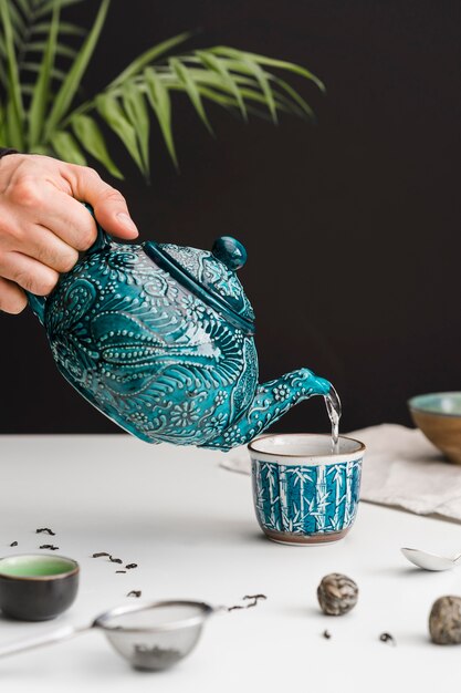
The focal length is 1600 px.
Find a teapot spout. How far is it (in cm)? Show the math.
Location: (271, 406)
Edges: (203, 446), (316, 375)
Size in pixels = sqrt((316 - 203)**2 + (446 - 375)**2) = 133 px
Physical size ~ 8.4 cm
Distance from the camera = focal length * physical size / size in pixels = 1600 * 8.4 / 133 = 101.1 cm
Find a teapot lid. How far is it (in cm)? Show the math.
Location: (210, 276)
Edges: (149, 240), (253, 313)
Size in pixels = sqrt((253 - 149)**2 + (313 - 240)**2) = 127 px
Physical size ~ 7.6 cm
Distance from the camera = focal length * physical size / size in pixels = 1600 * 7.6 / 127 = 95.7 cm
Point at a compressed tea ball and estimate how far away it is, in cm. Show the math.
Location: (337, 593)
Edges: (334, 614), (339, 572)
Size in pixels = sqrt((339 - 334)**2 + (614 - 572)**2) = 42 px
Physical size ~ 2.3 cm
Distance from the camera = focal length * physical size / size in pixels = 1600 * 2.3 / 42 = 87.6 cm
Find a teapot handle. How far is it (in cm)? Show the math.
Location: (95, 248)
Edges: (33, 312), (102, 228)
Size in pixels = sqrt((102 - 33)**2 + (312 - 228)**2) = 109 px
Physical size ~ 6.7 cm
Distance from the camera = focal length * physical size / size in pixels = 1600 * 6.7 / 109 = 98.3 cm
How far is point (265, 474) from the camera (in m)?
1.015
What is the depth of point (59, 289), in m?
0.959
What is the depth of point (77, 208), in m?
0.950
